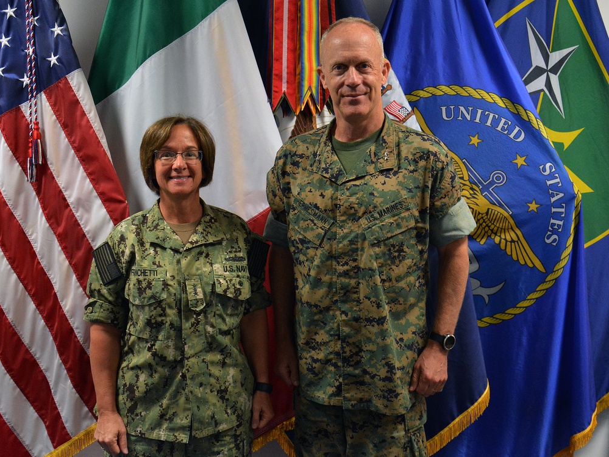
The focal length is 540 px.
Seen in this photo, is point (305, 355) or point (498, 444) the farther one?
point (498, 444)

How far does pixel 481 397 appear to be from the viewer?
1.76 meters

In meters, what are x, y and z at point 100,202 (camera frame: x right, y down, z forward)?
(-0.63, -0.08, 1.67)

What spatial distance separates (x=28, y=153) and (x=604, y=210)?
2032 millimetres

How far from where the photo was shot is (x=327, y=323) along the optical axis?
55.4 inches

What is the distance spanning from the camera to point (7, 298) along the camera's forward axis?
1598mm

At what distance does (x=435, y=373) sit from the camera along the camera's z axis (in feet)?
4.60

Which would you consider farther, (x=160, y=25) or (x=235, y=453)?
(x=160, y=25)

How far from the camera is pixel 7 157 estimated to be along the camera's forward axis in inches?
63.1

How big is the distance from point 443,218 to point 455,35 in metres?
0.87

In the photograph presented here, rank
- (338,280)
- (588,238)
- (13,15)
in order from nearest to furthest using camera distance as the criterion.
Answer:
(338,280) < (13,15) < (588,238)

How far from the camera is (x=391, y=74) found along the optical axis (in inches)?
74.6

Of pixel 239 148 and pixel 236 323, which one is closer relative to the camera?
pixel 236 323

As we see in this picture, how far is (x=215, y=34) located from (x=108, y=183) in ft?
2.00

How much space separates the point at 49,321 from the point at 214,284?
24.8 inches

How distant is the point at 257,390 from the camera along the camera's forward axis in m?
1.49

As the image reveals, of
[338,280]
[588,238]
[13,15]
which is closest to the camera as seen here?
[338,280]

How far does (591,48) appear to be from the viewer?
6.73ft

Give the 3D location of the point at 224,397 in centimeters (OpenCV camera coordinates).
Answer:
(-21, 43, 137)

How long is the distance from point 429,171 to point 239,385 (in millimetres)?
742

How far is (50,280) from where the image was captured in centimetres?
164

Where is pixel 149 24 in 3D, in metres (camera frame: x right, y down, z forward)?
(-0.51, -0.66, 1.75)

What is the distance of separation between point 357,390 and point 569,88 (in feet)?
4.84
